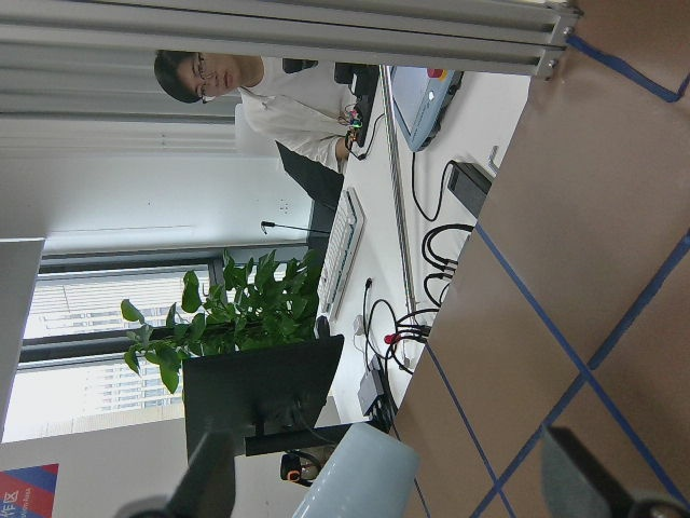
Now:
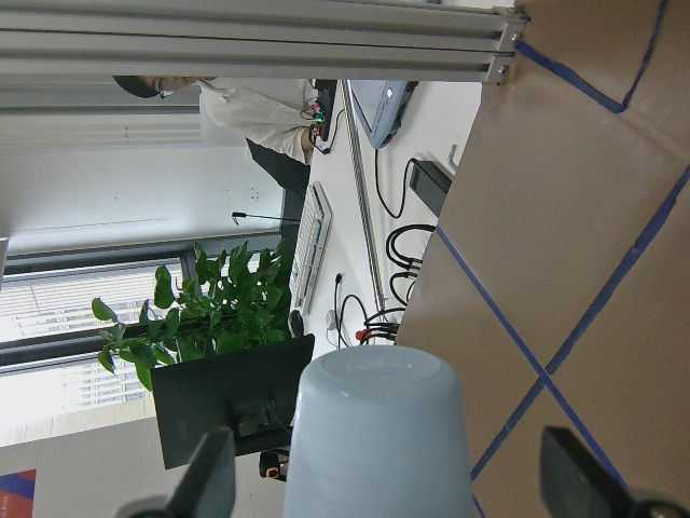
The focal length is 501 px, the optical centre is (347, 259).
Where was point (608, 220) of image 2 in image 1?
[659, 210]
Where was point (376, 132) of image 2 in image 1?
[415, 134]
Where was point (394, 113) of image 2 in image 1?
[434, 116]
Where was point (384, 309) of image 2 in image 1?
[415, 310]
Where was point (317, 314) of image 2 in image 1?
[344, 320]
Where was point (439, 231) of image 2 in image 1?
[479, 229]
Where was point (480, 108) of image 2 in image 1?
[527, 104]
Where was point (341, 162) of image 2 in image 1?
[376, 167]
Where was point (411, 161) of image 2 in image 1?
[450, 163]
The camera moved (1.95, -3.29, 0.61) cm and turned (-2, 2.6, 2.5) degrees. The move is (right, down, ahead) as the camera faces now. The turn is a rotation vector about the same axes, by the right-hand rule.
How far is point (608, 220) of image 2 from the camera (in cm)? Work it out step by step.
In image 1: (659, 210)
Lens distortion: small
Without the rotation = (659, 210) rotated by (2, -2.6, -2.5) degrees = (627, 181)
Disparity in y = 181 - 220 = -39 px
Pixels from centre = 181 - 259 = -78 px
Depth = (focal length * move down - pixels from centre * move ahead) / disparity = (501 * (-3.29) - (-78) * 0.61) / (-39) = (-1648.29 - (-47.58)) / (-39) = -1600.71 / (-39) = 41.0 cm
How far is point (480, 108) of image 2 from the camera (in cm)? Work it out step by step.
In image 1: (527, 104)
Lens distortion: small
Without the rotation = (527, 104) rotated by (2, -2.6, -2.5) degrees = (496, 80)
Disparity in y = 80 - 108 = -28 px
Pixels from centre = 80 - 259 = -179 px
Depth = (focal length * move down - pixels from centre * move ahead) / disparity = (501 * (-3.29) - (-179) * 0.61) / (-28) = (-1648.29 - (-109.19)) / (-28) = -1539.1 / (-28) = 55.0 cm
